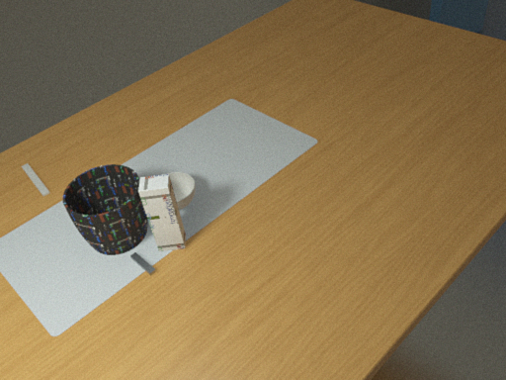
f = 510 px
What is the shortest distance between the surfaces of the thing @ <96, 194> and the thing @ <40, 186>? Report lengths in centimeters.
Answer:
17
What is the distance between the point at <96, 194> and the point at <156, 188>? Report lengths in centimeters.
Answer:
21
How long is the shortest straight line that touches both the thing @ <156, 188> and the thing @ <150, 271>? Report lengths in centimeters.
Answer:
3
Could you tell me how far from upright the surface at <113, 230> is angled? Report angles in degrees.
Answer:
4
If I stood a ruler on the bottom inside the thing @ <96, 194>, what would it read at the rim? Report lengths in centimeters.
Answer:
11
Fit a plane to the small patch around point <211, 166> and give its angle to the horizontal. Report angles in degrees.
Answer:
0
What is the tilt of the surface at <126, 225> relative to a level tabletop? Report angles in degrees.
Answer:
86
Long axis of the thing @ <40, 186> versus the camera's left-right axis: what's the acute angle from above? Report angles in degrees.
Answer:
51
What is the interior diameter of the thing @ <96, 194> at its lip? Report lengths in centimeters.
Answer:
13
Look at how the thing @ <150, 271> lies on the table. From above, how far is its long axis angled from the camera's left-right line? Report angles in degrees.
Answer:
45
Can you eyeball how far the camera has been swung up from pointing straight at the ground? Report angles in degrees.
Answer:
48
